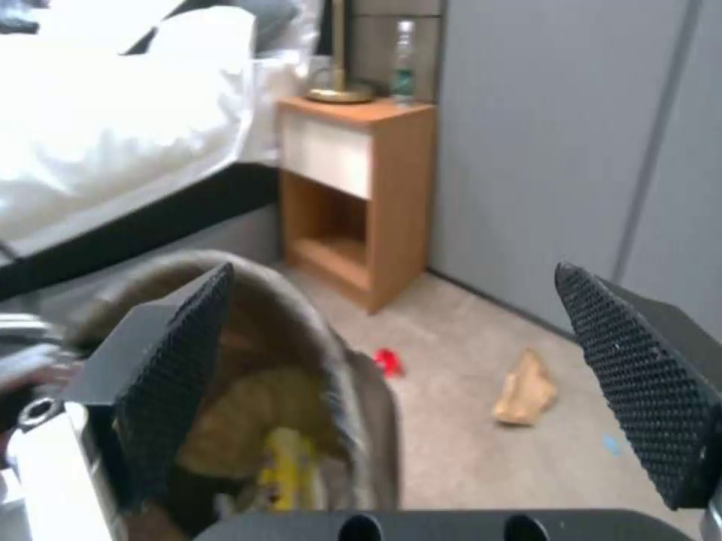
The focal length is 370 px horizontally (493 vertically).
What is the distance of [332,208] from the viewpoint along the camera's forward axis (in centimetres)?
147.6

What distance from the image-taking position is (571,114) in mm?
953

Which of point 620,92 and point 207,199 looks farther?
point 207,199

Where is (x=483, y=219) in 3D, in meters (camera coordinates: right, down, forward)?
(0.386, -0.097, 1.178)

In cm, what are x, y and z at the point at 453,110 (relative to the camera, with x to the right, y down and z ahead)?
(28.1, -35.1, 115.3)

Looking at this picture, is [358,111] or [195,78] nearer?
[195,78]

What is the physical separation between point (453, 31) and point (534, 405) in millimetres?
808

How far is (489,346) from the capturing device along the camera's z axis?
106.0 centimetres

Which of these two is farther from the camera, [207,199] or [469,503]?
[207,199]

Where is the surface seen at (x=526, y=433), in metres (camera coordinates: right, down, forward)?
(0.368, 0.294, 0.826)

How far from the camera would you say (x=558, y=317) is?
1099mm

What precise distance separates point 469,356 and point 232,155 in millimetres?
776

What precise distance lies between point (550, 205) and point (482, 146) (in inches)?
9.29

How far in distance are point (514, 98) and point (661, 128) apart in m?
0.34

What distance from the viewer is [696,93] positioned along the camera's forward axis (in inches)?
31.25

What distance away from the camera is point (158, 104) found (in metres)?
0.88

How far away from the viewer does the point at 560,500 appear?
0.70 m

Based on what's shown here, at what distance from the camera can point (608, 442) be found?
0.81 metres

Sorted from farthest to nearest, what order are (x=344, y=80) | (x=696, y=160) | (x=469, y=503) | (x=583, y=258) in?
(x=344, y=80) > (x=583, y=258) > (x=696, y=160) > (x=469, y=503)

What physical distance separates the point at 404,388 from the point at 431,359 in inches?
5.01

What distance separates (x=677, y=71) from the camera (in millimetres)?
805

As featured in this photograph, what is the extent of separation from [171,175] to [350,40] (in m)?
0.74

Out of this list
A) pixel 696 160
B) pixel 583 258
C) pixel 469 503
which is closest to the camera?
pixel 469 503
